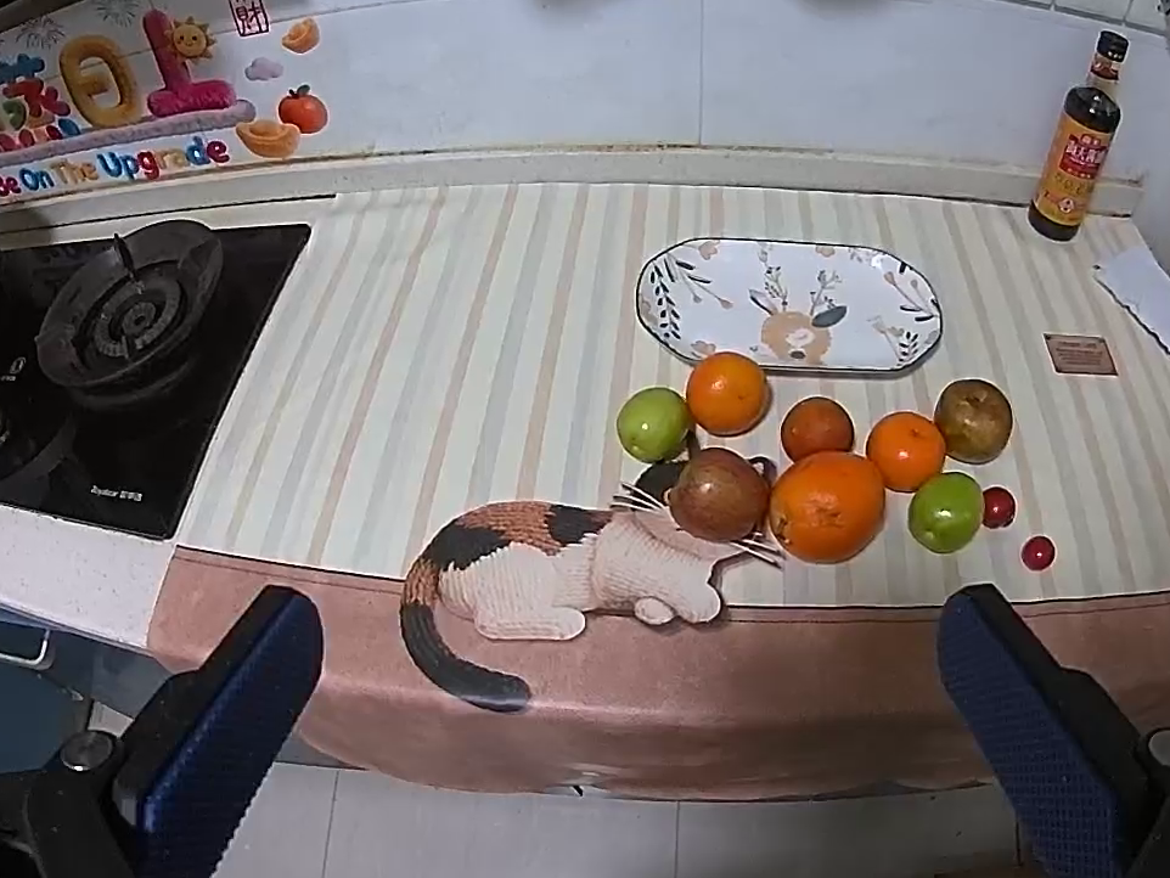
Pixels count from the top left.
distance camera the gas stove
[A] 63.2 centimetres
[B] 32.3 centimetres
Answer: A
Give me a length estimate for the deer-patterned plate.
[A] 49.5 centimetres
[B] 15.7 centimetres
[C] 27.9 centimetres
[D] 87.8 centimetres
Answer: C
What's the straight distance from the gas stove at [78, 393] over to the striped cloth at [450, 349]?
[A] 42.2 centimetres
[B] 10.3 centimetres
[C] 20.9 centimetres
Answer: A
